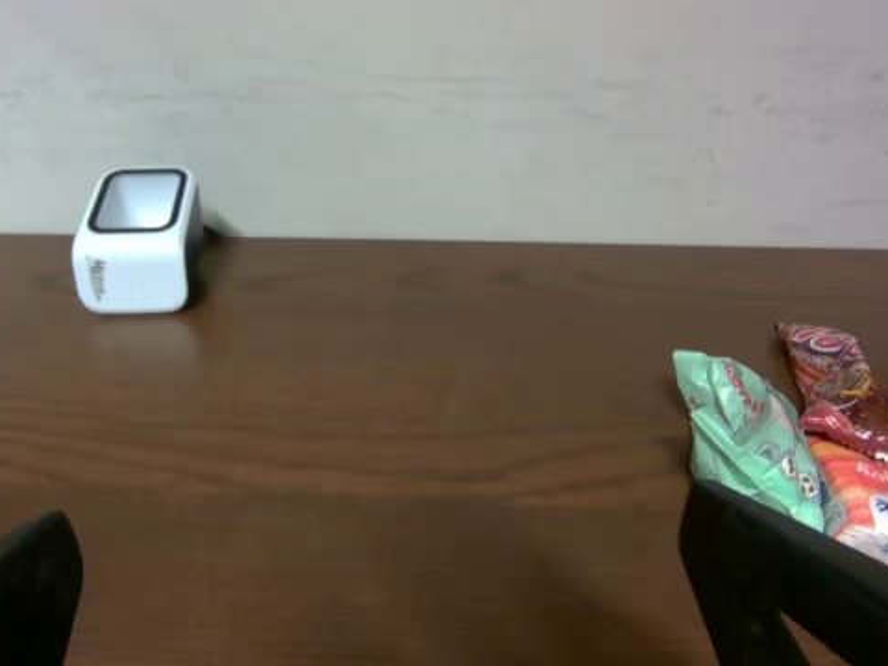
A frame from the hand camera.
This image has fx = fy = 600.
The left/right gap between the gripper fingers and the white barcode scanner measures 171mm left.
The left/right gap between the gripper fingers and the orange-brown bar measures 271mm right.
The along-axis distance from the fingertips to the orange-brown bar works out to 226mm.
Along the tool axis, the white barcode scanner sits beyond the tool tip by 370mm.
